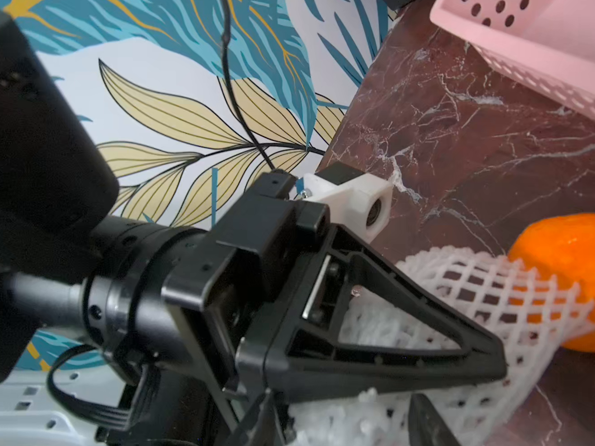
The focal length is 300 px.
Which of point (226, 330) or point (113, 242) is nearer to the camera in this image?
point (226, 330)

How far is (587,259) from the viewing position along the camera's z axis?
11.9 cm

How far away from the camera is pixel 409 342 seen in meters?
0.115

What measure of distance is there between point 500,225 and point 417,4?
41.2 cm

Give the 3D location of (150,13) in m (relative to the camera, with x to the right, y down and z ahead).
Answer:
(-0.207, -0.282, 0.487)

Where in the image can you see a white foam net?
(467, 287)

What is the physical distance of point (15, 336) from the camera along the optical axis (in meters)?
0.151

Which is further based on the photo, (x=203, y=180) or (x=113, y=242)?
(x=203, y=180)

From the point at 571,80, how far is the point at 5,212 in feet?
0.693

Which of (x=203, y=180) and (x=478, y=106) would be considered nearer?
(x=478, y=106)

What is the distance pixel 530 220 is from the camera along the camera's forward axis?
186 mm

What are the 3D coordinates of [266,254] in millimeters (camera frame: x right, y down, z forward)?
(-9, 9, 97)

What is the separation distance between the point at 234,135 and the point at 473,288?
1.649ft

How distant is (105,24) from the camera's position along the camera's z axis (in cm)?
47.8

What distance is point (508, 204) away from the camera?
204 mm

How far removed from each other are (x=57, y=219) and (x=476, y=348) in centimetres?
15.0

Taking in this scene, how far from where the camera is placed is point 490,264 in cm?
13.4

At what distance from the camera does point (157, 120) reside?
0.525 m
